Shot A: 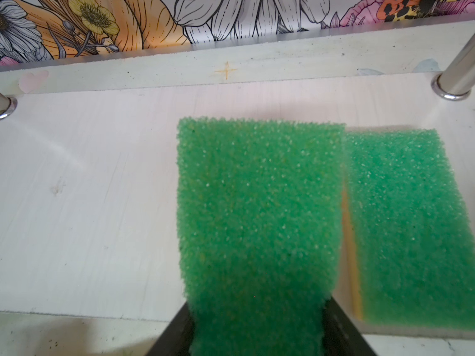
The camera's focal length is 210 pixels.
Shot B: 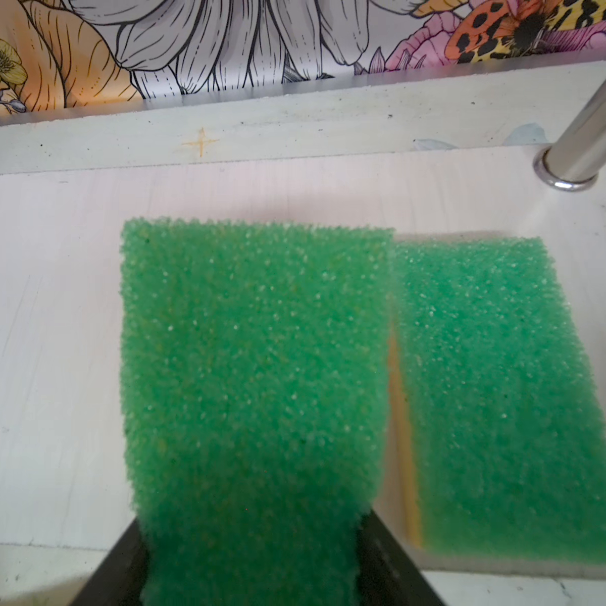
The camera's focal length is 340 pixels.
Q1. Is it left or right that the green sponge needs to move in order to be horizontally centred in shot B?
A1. left

